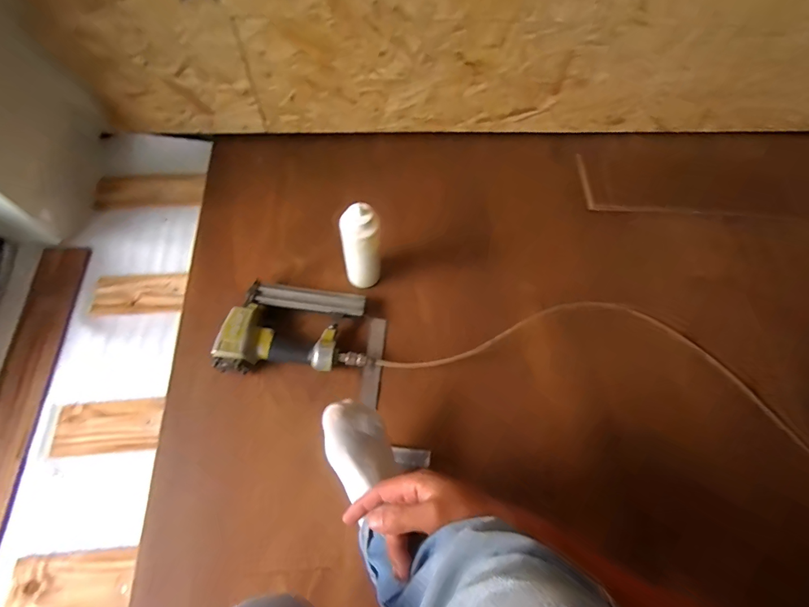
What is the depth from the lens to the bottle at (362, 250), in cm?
69.6
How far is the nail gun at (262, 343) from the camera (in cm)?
69.8
